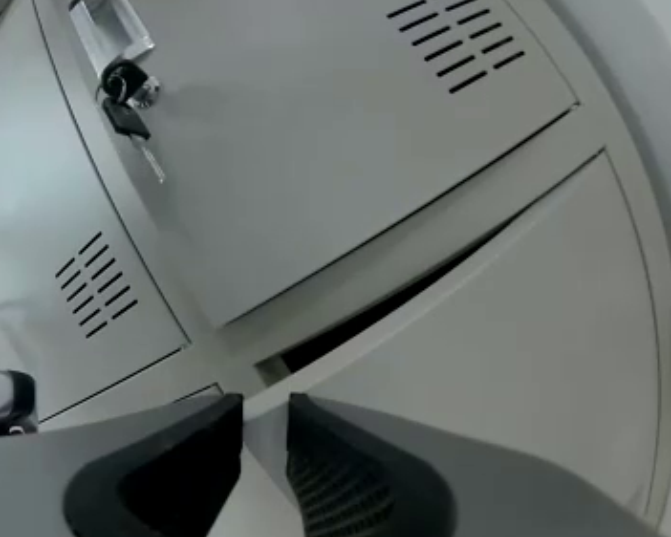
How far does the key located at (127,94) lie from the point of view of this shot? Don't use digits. four inches
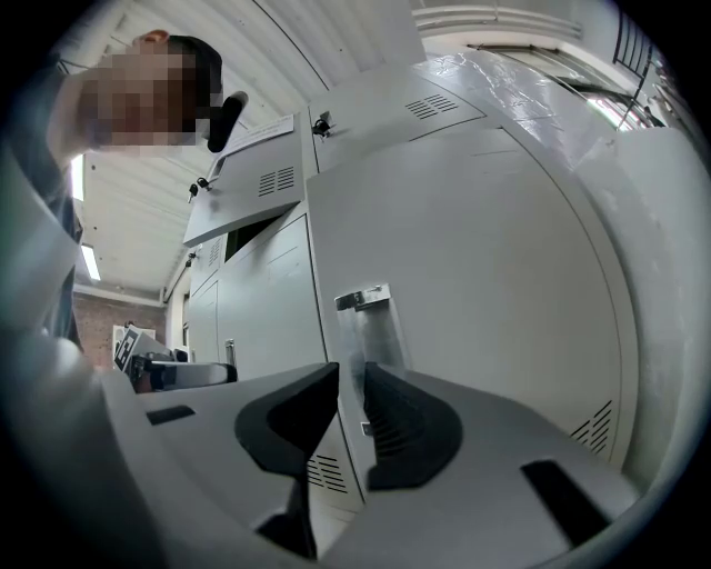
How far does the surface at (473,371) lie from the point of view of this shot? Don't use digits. four inches
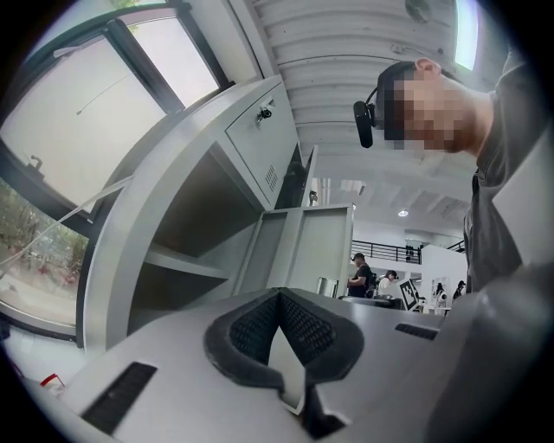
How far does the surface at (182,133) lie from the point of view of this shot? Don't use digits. six inches
